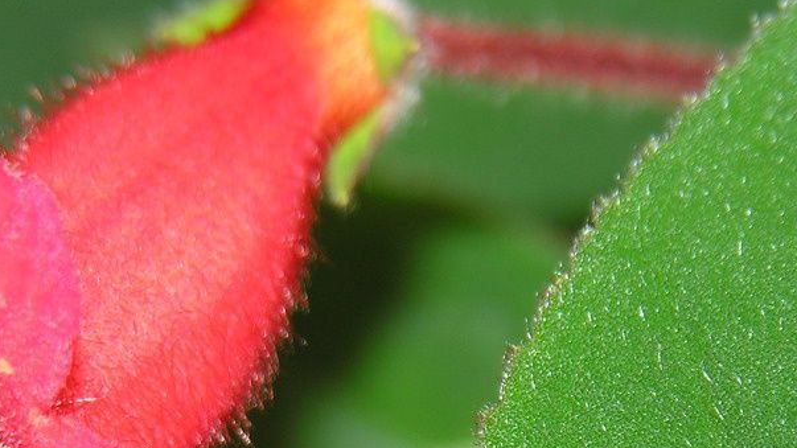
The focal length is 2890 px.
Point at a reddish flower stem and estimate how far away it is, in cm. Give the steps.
Pixel: (567, 60)
Opposite edges: (418, 36), (709, 74)
Size in the image = sqrt((709 - 418)**2 + (74 - 36)**2) = 293 px
Actual size ~ 1.0 cm
Distance = focal length * actual size / size in the image = 2890 * 1.0 / 293 = 9.9 cm
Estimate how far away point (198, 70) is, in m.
0.09
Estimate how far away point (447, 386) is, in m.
0.11
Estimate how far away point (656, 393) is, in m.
0.07
